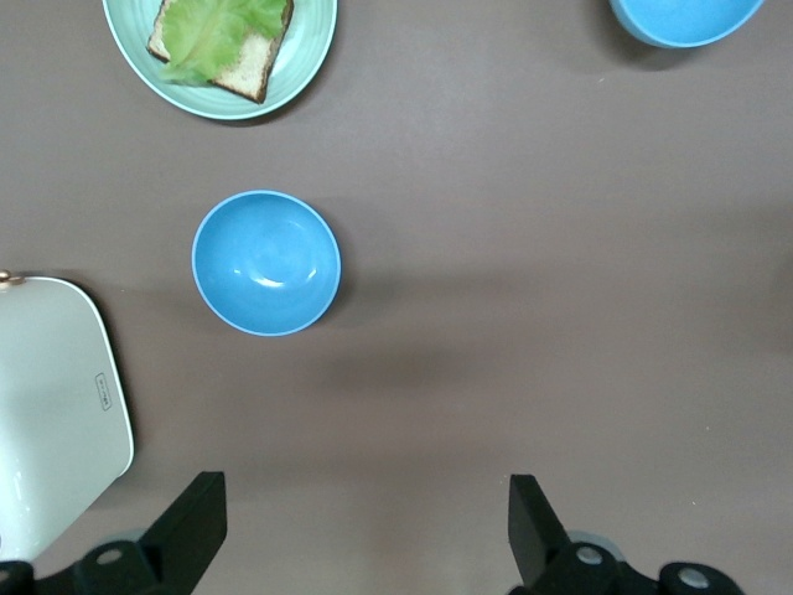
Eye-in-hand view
What would you say the width of the blue bowl at pixel <265, 251> is? Measure in cm. Answer in a sentence.
For the blue bowl at pixel <265, 251>, the width is 13.3 cm.
